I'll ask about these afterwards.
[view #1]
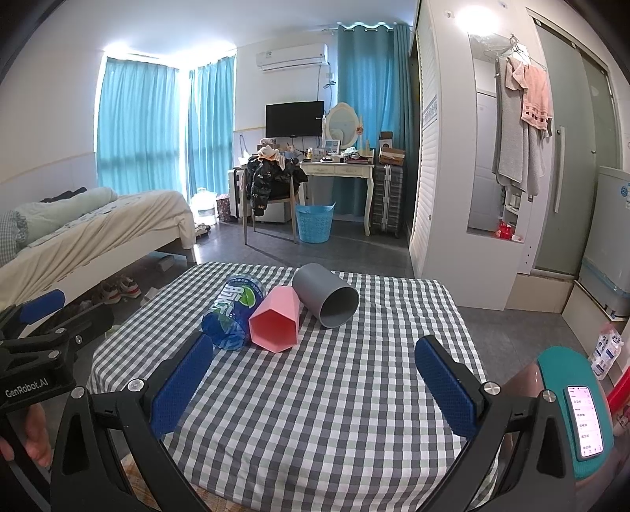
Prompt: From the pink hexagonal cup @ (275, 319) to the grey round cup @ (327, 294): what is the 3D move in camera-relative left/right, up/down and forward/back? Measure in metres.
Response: 0.067 to the right; 0.028 up; 0.036 forward

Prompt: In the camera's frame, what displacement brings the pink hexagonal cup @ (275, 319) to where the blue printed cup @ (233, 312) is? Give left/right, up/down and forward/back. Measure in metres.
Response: 0.054 to the left; 0.008 up; 0.005 back

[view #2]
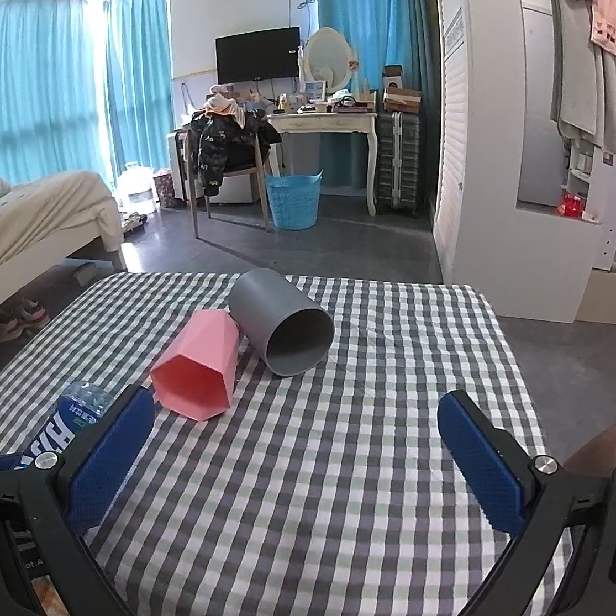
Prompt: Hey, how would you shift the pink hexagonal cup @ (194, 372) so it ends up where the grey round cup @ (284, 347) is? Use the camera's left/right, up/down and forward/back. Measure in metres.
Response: 0.065 to the right; 0.006 up; 0.089 forward

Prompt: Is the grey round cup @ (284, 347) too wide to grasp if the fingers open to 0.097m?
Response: No

